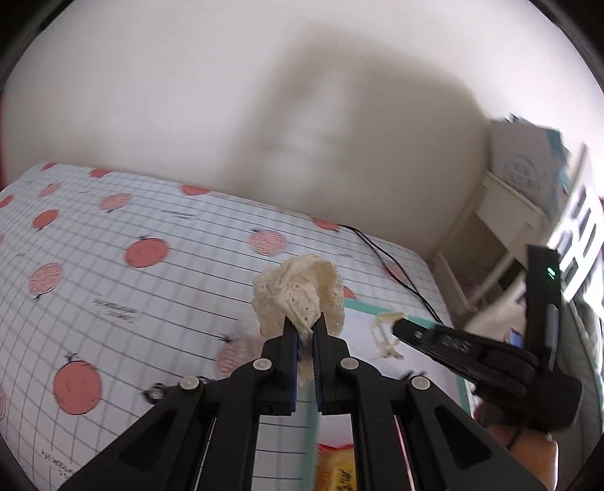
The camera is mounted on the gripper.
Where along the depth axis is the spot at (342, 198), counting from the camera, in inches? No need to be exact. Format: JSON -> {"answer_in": 21}
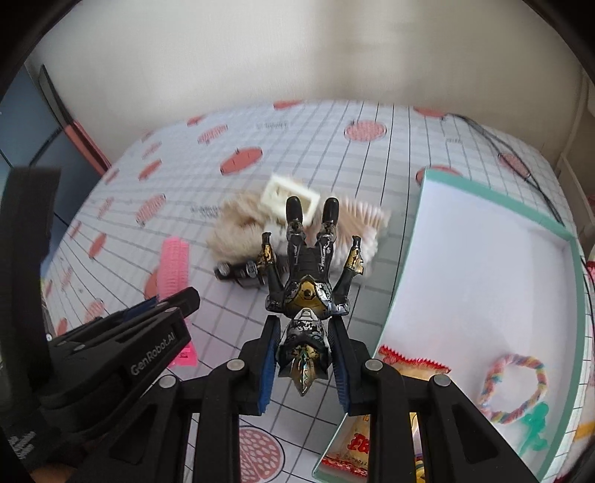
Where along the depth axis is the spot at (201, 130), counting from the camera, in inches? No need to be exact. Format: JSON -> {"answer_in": 18}
